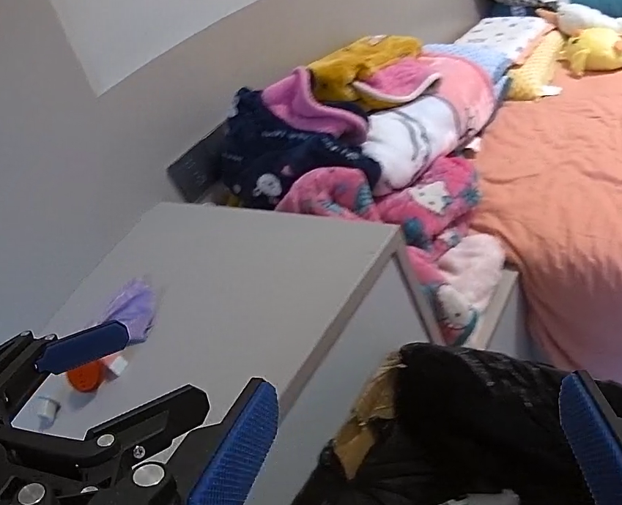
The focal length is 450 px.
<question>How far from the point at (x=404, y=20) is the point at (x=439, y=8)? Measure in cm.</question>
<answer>About 23.6 centimeters.</answer>
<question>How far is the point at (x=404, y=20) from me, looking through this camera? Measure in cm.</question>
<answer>That's 121.1 centimeters.</answer>
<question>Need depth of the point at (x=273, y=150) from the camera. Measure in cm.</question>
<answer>It's 71.5 centimeters away.</answer>
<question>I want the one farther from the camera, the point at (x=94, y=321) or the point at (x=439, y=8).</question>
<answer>It's the point at (x=439, y=8).</answer>
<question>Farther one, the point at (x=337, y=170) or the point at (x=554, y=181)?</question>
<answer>I think the point at (x=554, y=181).</answer>
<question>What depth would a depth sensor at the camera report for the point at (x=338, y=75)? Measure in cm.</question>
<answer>Somewhere near 79.6 centimeters.</answer>
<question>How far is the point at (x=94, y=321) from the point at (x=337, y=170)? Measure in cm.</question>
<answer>About 40.7 centimeters.</answer>
